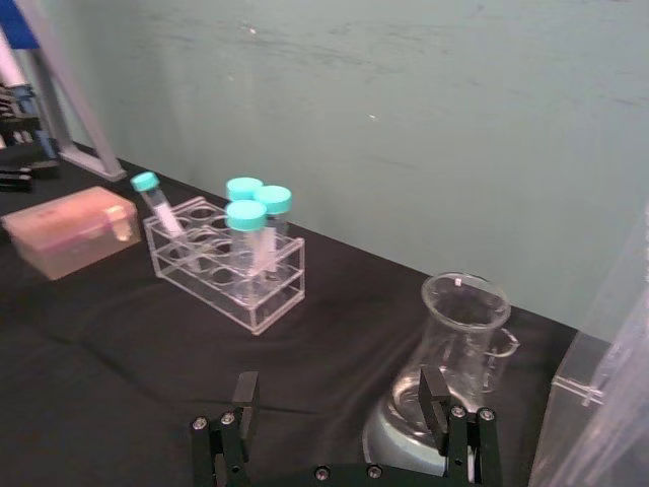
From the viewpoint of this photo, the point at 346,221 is 996 millimeters away.
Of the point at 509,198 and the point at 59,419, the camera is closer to the point at 59,419.
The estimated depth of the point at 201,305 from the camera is 419 millimeters.
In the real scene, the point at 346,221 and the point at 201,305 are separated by 618 millimeters, point to point.
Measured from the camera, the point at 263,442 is 296 millimeters away.
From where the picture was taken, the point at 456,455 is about 118 millimeters away.
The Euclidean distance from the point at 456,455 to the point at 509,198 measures 703 millimeters.
